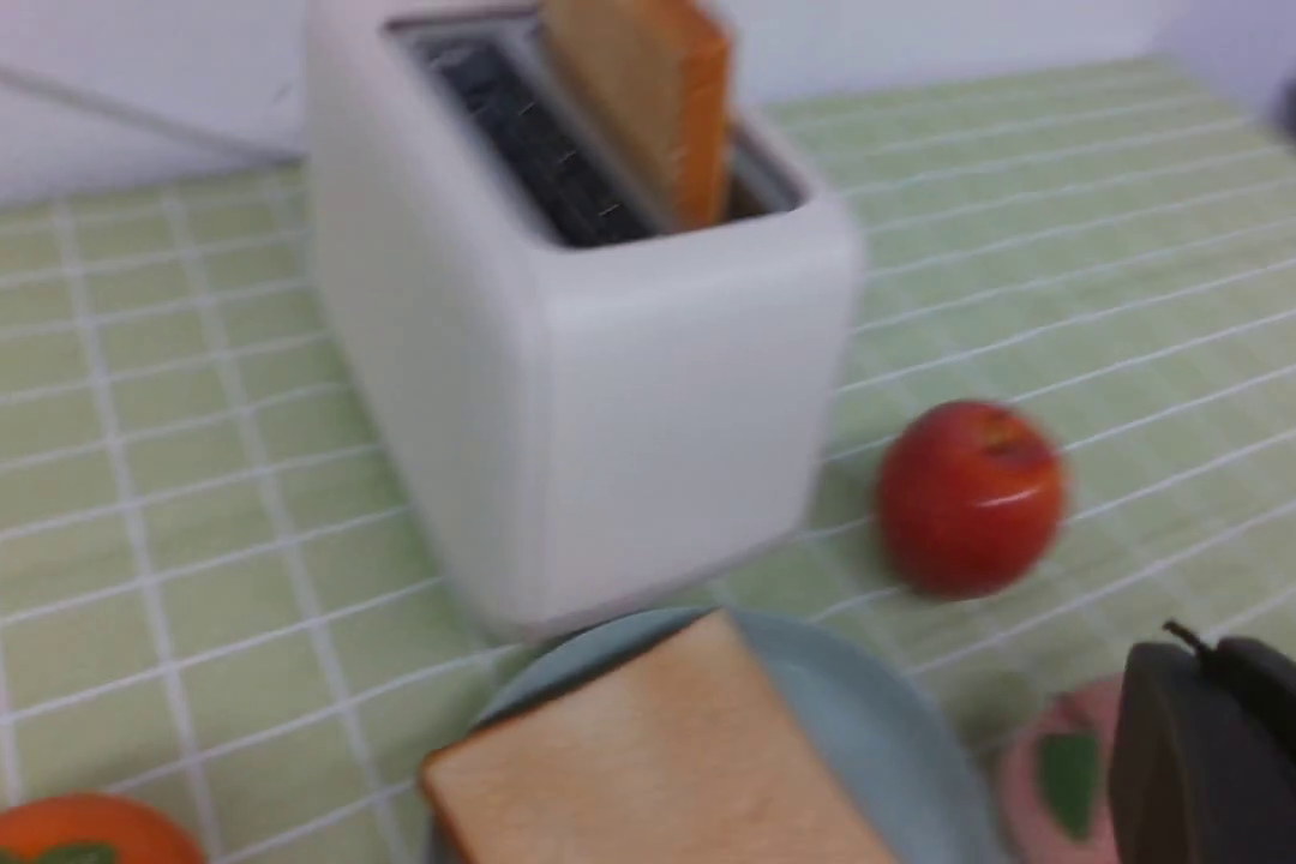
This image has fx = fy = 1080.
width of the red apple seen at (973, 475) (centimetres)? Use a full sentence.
The real-world width of the red apple seen at (973, 475) is close to 7.6 centimetres.

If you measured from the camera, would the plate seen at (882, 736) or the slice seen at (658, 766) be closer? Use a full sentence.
Of the plate seen at (882, 736) and the slice seen at (658, 766), the camera is closer to the slice.

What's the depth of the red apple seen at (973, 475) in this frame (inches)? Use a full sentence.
The distance from the camera to the red apple seen at (973, 475) is 17.2 inches.

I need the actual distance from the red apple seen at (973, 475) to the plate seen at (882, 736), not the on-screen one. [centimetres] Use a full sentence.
A string stretched from the red apple seen at (973, 475) to the plate seen at (882, 736) would measure 10.9 centimetres.

